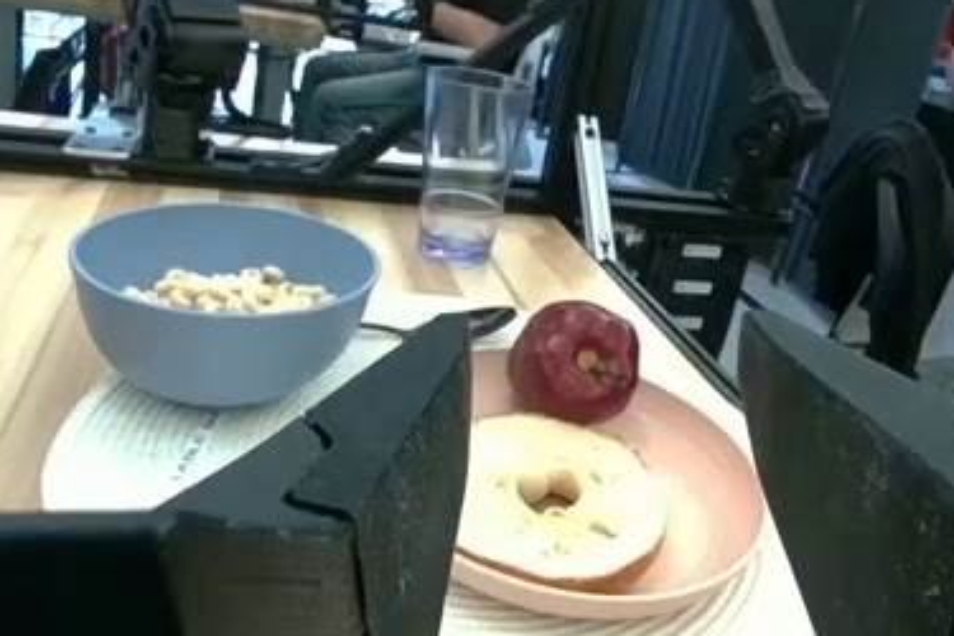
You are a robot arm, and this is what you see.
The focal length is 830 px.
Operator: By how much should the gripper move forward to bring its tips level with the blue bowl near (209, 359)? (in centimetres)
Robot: That'd be 23.4 centimetres.
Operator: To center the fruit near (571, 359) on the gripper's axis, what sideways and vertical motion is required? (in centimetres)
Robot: Move the gripper 0.8 centimetres right and 15.7 centimetres down.
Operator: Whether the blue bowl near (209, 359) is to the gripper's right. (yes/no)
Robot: No
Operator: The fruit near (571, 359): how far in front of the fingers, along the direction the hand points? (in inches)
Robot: 10.4 inches.
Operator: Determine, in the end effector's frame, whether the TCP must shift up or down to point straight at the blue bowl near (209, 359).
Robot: You'd move down.
